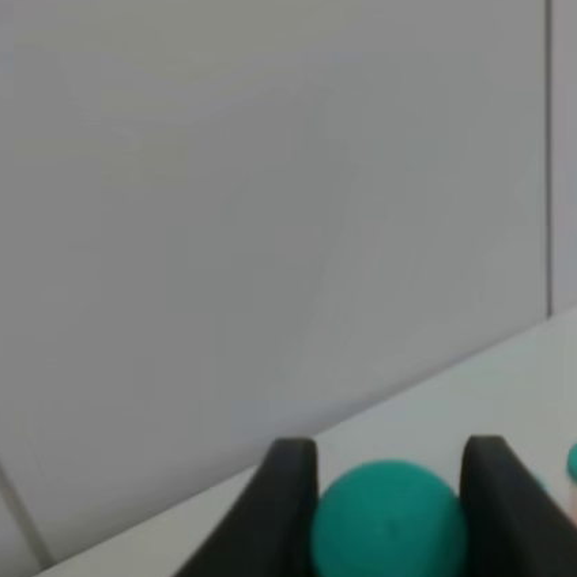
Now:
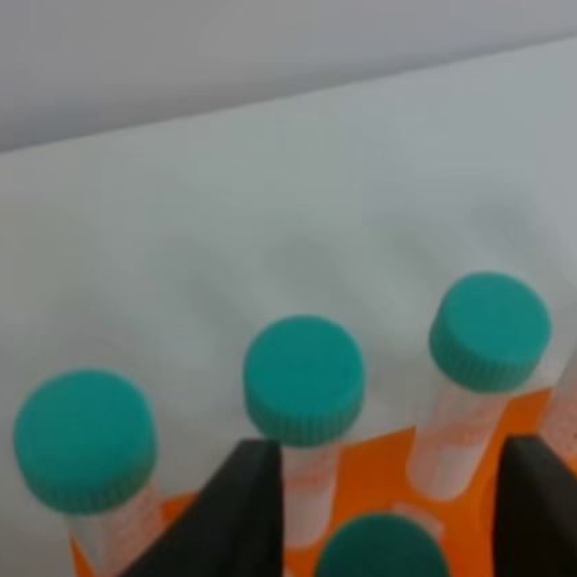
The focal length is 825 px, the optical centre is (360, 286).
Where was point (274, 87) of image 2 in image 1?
[346, 389]
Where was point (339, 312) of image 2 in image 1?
hidden
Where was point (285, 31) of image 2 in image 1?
[346, 359]
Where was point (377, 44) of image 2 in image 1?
[400, 350]
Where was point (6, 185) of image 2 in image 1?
[211, 485]
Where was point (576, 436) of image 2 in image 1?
hidden
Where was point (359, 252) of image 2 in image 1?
hidden
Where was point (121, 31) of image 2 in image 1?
[259, 385]
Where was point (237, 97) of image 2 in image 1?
[326, 400]
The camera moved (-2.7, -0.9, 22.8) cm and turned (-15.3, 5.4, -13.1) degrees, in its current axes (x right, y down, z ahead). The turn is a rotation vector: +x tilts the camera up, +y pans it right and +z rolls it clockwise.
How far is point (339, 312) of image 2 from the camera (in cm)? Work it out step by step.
Same point in image 1: hidden, so can't triangulate
Depth by eye ≈ 28.4 cm
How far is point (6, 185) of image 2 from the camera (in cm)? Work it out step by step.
Same point in image 1: (211, 485)
Lens distortion: small
Corrected for the turn = (211, 485) rotated by (15.3, -5.4, 13.1) degrees = (117, 217)
Parallax in x = 117 − 6 = 111 px
Pixels from centre = 117 − 360 = -243 px
Depth = (focal length × move right − pixels from centre × move ahead) ÷ parallax = (825 × (-2.7) − (-243) × 22.8) ÷ 111 = (-2227.5 − (-5540.4)) ÷ 111 = 3312.9 ÷ 111 = 29.8 cm
